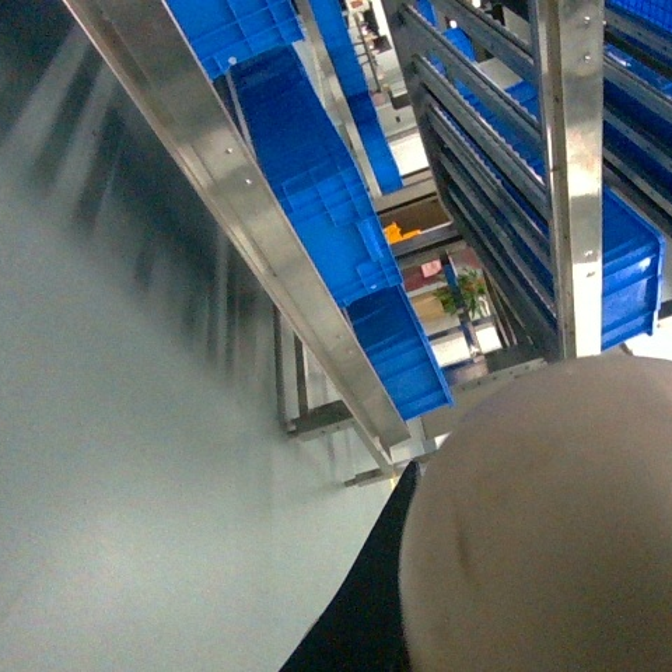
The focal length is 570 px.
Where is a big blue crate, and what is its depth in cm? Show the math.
Location: (389, 332)
Edge pixels: (373, 367), (427, 340)
Size in pixels = √((427 - 373)² + (367 - 340)²) = 60 px
Real size ≈ 14.5 cm
Distance = focal length · real size / size in pixels = 570 · 14.5 / 60 = 137.8 cm
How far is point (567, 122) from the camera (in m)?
0.904
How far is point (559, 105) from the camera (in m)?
0.880
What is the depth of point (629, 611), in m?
0.069
